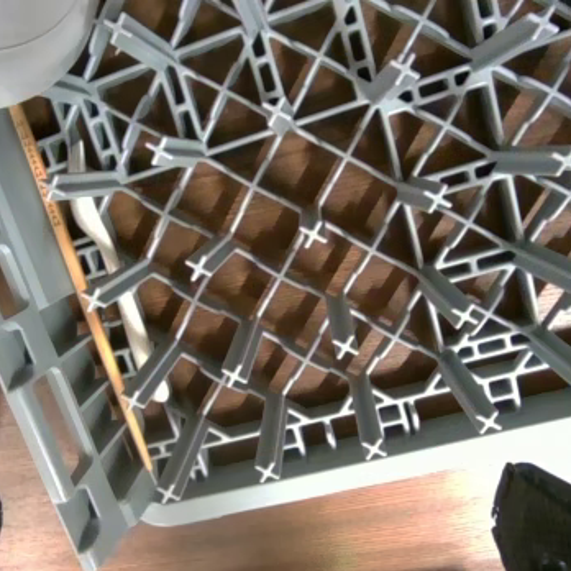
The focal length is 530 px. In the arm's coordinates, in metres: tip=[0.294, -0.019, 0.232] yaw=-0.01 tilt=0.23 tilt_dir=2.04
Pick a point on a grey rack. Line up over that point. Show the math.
Grey rack: pixel (109, 494)
Spot straight below the gripper: (290, 270)
Gap right in the image ~ -0.101 m
Gap up in the image ~ -0.128 m
Image right, in the arm's axes = (cos(yaw), sin(yaw)) = (cos(-0.01), sin(-0.01)) = (1.000, -0.010)
Image up, in the arm's axes = (-sin(yaw), cos(yaw)) = (0.010, 1.000)
Move = gap right * image right + gap up * image up = -0.101 * (1.000, -0.010) + (-0.128) * (0.010, 1.000) = (-0.102, -0.127) m
New position = tip + move = (0.294, -0.019) + (-0.102, -0.127) = (0.192, -0.146) m
Distance to move = sqrt((-0.102)**2 + (-0.127)**2) = 0.163 m
Lined up already (within 0.02 m)? 0.163 >= 0.02, so no
